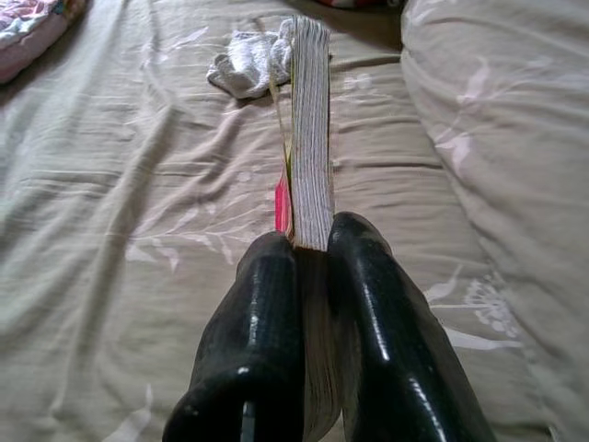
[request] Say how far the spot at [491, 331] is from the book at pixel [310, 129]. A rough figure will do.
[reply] 263 millimeters
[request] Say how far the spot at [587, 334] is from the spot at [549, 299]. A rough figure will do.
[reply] 30 millimeters
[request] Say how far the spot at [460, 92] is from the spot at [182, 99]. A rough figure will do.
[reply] 343 millimeters
